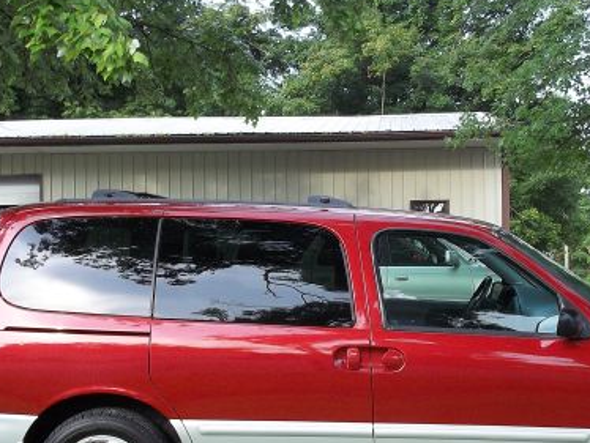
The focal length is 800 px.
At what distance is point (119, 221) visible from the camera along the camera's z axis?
4.46m

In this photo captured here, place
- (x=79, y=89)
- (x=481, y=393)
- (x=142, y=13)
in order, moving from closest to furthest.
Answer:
1. (x=481, y=393)
2. (x=142, y=13)
3. (x=79, y=89)

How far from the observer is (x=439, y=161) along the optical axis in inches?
525

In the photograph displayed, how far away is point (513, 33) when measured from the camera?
12663 mm

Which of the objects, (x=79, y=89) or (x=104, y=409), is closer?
(x=104, y=409)

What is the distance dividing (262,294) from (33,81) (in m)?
7.40

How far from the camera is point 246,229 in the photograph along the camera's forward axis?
172 inches

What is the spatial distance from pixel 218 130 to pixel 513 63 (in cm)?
567

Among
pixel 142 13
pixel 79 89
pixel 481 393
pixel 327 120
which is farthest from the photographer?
pixel 327 120

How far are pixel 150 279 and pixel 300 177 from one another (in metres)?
9.61

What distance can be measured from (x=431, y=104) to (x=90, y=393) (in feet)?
83.6

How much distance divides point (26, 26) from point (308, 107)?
76.7 ft

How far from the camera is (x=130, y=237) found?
4.42 metres

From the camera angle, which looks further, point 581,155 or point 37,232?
point 581,155

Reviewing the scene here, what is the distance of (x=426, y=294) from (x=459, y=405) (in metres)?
0.64

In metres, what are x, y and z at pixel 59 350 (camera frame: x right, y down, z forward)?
(-1.18, 0.66, 4.18)

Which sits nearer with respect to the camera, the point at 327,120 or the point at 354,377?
the point at 354,377

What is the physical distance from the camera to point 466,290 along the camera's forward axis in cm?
435

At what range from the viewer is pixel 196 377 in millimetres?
4102

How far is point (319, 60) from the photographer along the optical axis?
2914 cm

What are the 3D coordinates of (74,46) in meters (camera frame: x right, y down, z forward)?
(-1.35, -1.08, 5.21)

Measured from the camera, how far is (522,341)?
4017 mm

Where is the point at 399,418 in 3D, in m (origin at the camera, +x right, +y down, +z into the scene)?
(0.53, 0.99, 3.97)
